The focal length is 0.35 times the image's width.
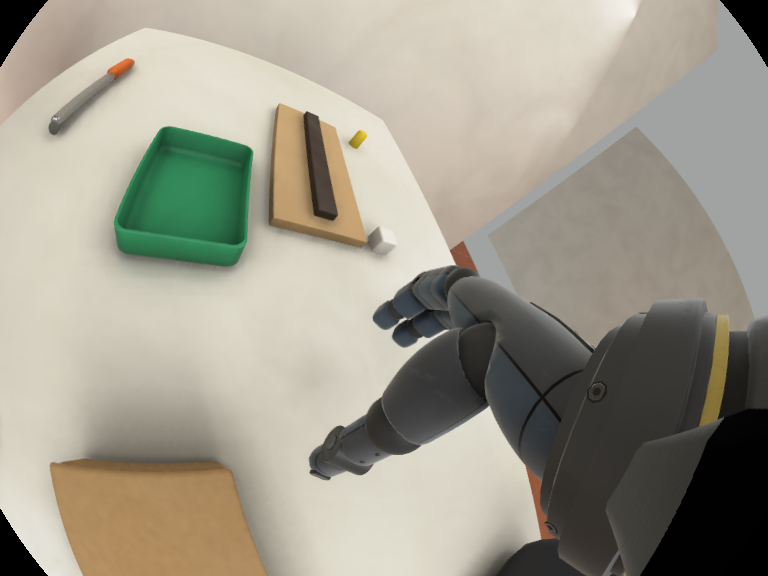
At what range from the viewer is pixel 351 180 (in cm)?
36.1

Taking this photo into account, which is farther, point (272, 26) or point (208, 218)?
point (272, 26)

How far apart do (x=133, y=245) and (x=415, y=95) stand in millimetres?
919

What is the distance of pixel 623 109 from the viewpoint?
78.9cm

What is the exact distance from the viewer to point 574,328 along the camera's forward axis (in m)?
2.730

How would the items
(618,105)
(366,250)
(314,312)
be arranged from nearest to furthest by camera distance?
(314,312), (366,250), (618,105)

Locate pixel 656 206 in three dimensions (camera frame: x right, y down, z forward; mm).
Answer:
(3355, -1004, 1935)

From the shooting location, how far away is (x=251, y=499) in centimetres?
10.9

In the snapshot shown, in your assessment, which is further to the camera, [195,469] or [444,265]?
[444,265]

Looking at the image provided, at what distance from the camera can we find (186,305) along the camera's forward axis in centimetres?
14.3

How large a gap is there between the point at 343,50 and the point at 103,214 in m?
0.763

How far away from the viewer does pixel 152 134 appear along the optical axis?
0.165m

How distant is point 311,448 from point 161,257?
16.7 centimetres

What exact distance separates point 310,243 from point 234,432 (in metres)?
0.179

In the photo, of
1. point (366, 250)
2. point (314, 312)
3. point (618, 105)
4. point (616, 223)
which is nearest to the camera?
point (314, 312)

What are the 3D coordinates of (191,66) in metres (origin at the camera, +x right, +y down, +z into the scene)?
(-0.314, -0.361, 0.244)

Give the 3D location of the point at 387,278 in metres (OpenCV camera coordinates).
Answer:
(0.004, -0.011, 0.302)

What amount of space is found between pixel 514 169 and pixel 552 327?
1416 mm

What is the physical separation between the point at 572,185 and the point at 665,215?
139.7 cm

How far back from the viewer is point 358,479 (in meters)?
0.160

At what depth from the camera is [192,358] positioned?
131 mm

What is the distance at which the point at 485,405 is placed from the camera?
6.8cm

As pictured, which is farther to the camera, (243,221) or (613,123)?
(613,123)
